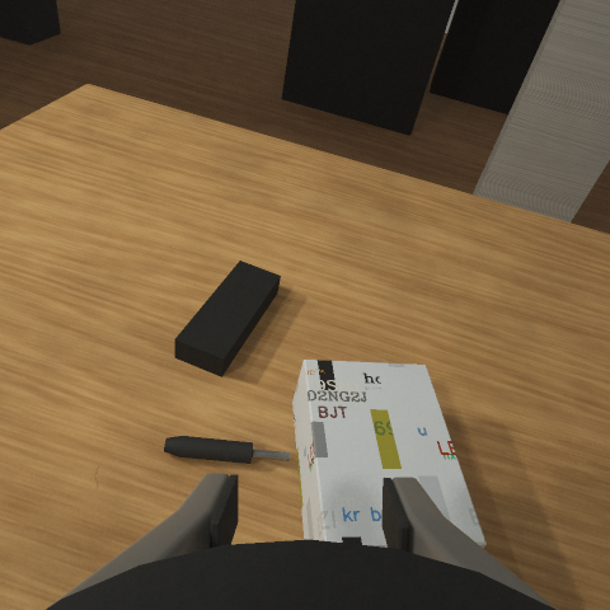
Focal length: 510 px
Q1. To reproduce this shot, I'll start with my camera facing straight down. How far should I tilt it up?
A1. 48 deg

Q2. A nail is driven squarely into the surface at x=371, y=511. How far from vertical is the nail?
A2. 0 deg

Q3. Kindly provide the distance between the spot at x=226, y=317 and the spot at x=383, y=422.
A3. 11 cm

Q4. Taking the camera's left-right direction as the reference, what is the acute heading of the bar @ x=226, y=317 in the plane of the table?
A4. 70 deg

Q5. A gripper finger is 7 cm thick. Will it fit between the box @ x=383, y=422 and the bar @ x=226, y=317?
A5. no

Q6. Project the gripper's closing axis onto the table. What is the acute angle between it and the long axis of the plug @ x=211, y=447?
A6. 1 deg

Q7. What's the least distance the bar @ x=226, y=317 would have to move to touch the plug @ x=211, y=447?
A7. 4 cm

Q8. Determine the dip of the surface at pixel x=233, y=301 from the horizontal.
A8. 0 deg

